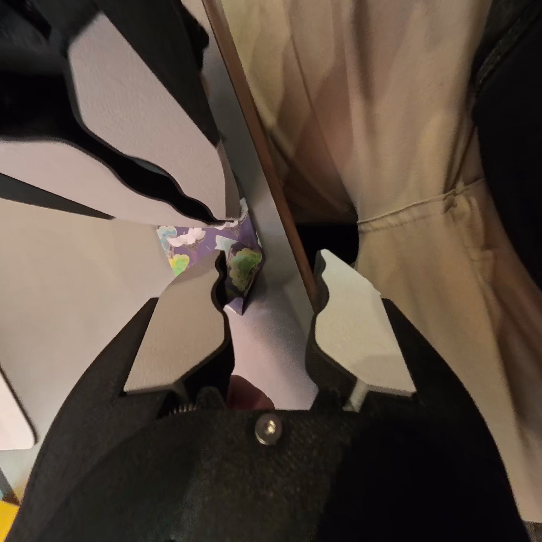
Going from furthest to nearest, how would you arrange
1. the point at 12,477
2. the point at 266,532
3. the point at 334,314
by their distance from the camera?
1. the point at 12,477
2. the point at 334,314
3. the point at 266,532

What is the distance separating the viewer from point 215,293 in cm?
9.4

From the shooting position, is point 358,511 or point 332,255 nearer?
point 358,511

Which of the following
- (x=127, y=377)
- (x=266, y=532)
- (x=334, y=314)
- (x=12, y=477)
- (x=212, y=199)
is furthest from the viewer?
(x=12, y=477)

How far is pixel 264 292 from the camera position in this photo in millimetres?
150

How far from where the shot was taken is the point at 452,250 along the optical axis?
11.2 cm

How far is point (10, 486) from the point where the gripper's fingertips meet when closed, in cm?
60.3

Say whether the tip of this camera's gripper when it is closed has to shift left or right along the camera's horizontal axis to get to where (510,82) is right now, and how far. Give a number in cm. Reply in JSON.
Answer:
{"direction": "right", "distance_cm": 8.4}

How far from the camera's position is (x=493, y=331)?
112 mm

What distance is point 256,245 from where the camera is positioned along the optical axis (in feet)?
0.468

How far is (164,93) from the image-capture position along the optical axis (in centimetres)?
6.6

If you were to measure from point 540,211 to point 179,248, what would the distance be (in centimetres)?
18.6

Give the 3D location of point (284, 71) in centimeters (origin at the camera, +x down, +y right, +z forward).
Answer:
(-13.0, 0.9, 14.8)

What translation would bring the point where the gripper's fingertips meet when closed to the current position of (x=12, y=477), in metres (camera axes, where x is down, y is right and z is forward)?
(0.338, -0.409, 0.217)

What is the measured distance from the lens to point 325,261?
0.112m

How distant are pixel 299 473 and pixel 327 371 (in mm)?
29

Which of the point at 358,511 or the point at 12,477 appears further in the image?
the point at 12,477

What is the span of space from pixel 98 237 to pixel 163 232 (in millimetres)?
67

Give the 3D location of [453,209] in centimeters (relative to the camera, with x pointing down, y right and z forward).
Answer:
(-3.2, 9.5, 11.8)

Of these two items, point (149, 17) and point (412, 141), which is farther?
point (412, 141)

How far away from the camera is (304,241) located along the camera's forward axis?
224mm

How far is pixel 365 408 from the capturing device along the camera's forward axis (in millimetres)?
61

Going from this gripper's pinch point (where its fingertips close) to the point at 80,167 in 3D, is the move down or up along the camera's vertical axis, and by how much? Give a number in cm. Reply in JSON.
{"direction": "up", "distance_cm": 2.6}

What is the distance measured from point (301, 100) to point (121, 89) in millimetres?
121

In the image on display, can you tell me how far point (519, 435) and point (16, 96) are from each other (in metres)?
0.258

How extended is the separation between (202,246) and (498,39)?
0.161 m

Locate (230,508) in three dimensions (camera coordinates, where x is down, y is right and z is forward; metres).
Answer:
(0.041, -0.007, 0.039)
